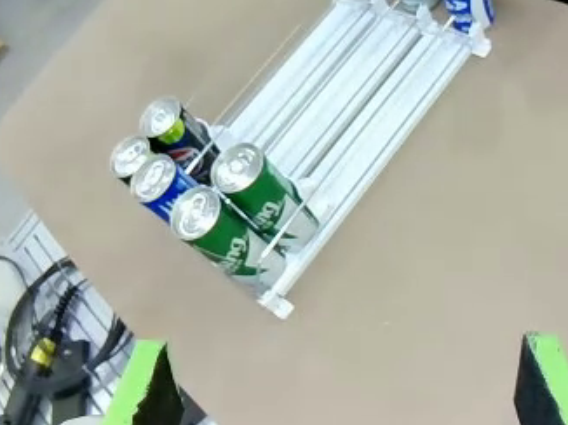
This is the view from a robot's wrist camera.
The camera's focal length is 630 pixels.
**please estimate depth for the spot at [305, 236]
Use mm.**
635 mm

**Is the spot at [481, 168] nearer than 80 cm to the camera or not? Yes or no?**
Yes

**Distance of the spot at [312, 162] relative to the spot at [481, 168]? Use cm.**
19 cm

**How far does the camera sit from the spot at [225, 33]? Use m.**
0.89 m

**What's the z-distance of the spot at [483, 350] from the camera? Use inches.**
21 in

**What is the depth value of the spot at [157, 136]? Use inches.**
26 in

